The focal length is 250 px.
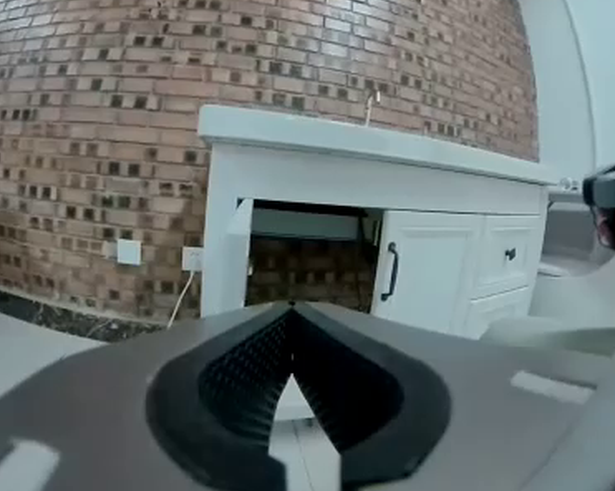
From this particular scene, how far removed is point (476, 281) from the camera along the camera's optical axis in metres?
0.609

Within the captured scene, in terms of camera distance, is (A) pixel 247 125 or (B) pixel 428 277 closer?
(A) pixel 247 125

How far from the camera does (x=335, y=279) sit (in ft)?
3.463

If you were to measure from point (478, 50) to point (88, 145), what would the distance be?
1939mm

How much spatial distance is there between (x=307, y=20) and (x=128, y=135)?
2.722 ft

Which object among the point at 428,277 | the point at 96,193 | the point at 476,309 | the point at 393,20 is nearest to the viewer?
the point at 428,277

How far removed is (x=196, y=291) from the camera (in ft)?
3.024

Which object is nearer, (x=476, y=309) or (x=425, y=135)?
(x=476, y=309)

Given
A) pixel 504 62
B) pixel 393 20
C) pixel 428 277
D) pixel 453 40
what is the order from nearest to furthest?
1. pixel 428 277
2. pixel 393 20
3. pixel 453 40
4. pixel 504 62

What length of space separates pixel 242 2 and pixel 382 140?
863mm

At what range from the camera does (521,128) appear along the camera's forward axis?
116.4 centimetres

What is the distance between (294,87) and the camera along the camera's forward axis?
797 millimetres

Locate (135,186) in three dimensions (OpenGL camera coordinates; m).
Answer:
(-0.613, 0.183, -0.758)

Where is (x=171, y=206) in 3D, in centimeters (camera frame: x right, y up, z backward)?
(-48.2, 12.2, -80.9)

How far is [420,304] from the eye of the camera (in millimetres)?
577

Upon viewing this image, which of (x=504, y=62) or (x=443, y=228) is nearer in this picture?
(x=443, y=228)

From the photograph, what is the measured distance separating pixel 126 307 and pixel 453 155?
1.175 meters

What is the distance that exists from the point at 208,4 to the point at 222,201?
0.880 m

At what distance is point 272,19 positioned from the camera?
69.9 centimetres

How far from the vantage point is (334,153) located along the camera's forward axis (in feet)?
1.372

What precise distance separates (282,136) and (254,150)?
62mm

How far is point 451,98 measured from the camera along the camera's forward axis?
984 millimetres

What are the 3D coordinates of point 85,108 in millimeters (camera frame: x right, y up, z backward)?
(-823, 454, -625)
